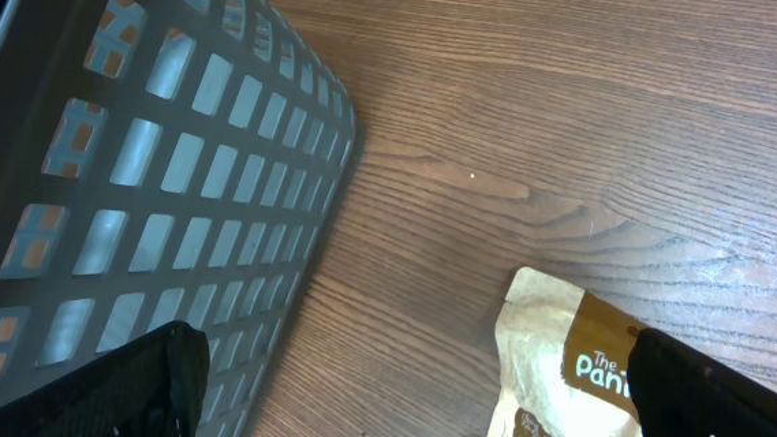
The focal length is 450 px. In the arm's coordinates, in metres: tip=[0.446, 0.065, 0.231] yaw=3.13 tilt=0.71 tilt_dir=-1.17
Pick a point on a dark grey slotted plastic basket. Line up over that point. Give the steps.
Dark grey slotted plastic basket: at (171, 137)
Spot straight below the gripper: (513, 299)
Error right in the picture: about -0.114 m
Error up in the picture: about 0.069 m
Picture right, in the arm's axes = (cos(yaw), sin(yaw)) = (cos(3.13), sin(3.13)) = (-1.000, 0.012)
Picture up, in the arm's axes = (-sin(yaw), cos(yaw)) = (-0.012, -1.000)
Move = error right * picture right + error up * picture up = -0.114 * (-1.000, 0.012) + 0.069 * (-0.012, -1.000) = (0.113, -0.070) m
Target = tip + move = (0.446, 0.065) + (0.113, -0.070) = (0.559, -0.005) m
Distance to move = sqrt(0.113^2 + (-0.070)^2) = 0.133 m
Already lined up (within 0.02 m)? 0.133 >= 0.02, so no
